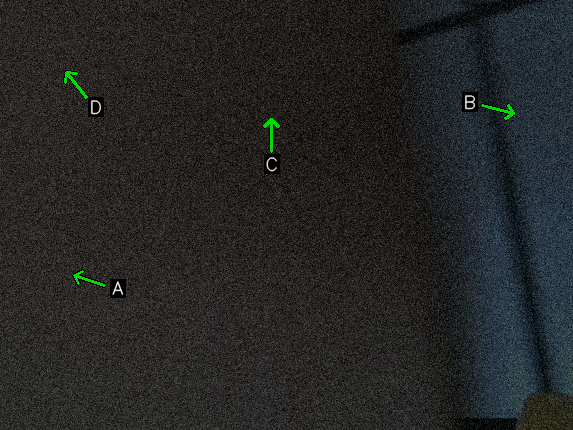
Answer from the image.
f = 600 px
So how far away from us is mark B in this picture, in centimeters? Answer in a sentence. The distance from the camera to mark B is 15.0cm.
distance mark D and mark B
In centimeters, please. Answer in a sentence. The actual distance between mark D and mark B is close to 15.6cm.
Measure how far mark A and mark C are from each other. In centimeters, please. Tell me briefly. Straight-line distance, mark A to mark C: 9.2cm.
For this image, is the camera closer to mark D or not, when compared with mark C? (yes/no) No.
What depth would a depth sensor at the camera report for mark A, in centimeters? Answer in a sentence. The camera's distance to mark A comes out to 20.6cm.
